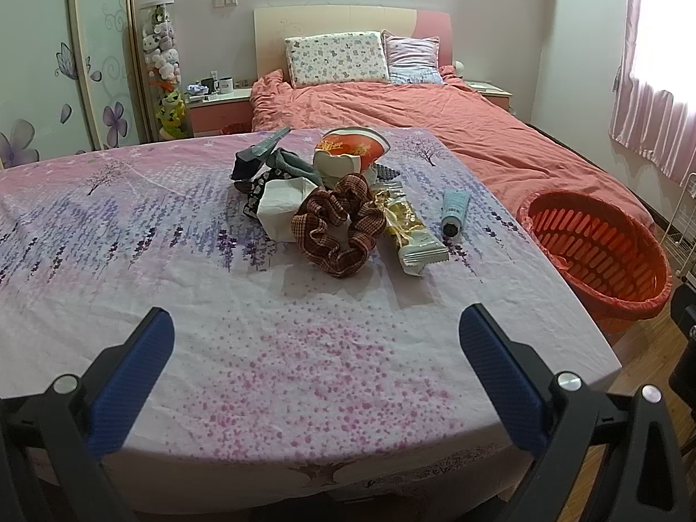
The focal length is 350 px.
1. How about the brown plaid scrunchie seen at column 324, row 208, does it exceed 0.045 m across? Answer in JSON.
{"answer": true}
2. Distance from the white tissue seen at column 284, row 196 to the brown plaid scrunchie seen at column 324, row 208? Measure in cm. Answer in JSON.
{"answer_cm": 5.8}
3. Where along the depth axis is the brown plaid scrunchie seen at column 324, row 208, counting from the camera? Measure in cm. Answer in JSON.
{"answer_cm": 32.4}
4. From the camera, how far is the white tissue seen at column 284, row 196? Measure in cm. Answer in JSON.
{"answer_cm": 36.2}
